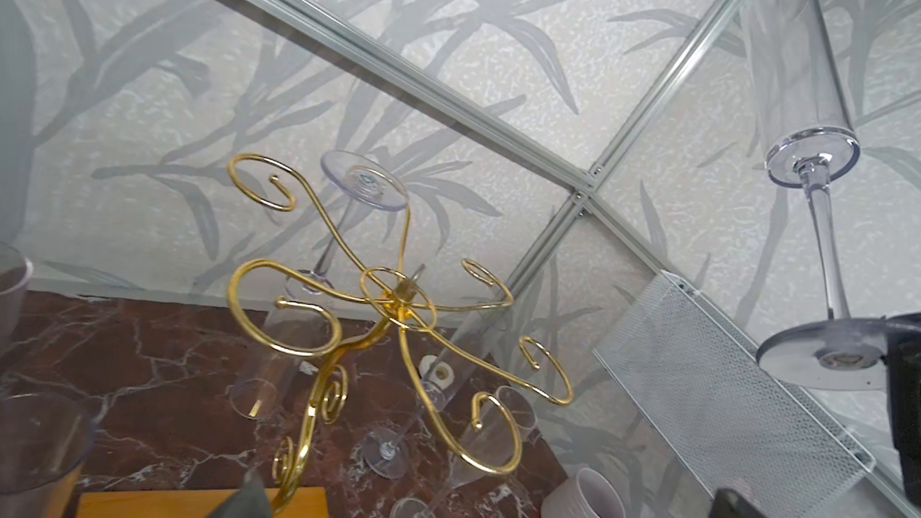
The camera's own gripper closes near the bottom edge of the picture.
| the gold rack seen at (405, 307) lateral displacement from the fingertips (centimeters; count right as positive) | -5.1 |
| the gold rack seen at (405, 307) offset from the gripper tips along pointing direction (centimeters) | 19.4 |
